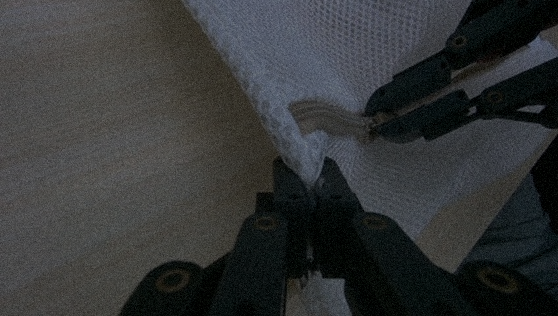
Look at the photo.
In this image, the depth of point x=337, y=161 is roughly 5.6 in.
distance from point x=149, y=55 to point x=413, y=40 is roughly 5.8 in
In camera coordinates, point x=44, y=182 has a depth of 4.0 in.
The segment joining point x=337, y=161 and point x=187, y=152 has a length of 2.8 in.
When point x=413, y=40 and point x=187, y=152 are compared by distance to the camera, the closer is point x=187, y=152.
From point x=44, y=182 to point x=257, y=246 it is 3.5 in.
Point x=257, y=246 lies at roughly 2.4 in from the camera.
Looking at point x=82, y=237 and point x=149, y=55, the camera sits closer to point x=82, y=237.
